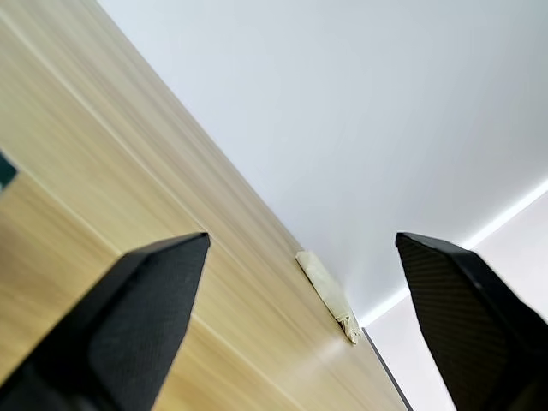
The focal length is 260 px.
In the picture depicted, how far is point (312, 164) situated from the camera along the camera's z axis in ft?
2.073

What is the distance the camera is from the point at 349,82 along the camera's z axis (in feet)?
1.852

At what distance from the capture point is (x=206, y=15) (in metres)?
0.493

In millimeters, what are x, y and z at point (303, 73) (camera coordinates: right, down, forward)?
(51, -311, 550)

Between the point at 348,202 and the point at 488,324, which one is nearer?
the point at 488,324

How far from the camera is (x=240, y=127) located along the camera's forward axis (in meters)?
0.584

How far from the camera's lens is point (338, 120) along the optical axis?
0.596m

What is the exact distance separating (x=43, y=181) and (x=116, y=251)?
0.175 ft

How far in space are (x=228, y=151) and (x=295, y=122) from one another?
169 mm

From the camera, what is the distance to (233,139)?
1.946 feet

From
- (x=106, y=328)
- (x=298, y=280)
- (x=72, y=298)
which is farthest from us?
(x=298, y=280)

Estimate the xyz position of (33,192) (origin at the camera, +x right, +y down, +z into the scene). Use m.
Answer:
(-0.127, -0.015, 0.134)

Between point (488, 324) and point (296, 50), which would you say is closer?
point (488, 324)

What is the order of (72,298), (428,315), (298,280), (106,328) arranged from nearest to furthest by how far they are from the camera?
(106,328)
(428,315)
(72,298)
(298,280)

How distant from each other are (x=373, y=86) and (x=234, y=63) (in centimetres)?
30.4

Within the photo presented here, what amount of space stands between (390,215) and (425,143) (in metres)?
0.194

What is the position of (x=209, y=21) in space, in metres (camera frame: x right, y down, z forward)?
(-0.134, -0.380, 0.497)

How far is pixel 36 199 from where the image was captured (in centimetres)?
13.3

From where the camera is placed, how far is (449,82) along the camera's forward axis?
1.924 ft

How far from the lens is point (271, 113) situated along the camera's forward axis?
578 mm

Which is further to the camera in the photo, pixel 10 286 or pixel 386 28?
pixel 386 28

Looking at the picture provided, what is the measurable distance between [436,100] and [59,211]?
0.717 m

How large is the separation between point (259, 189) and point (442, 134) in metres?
0.466
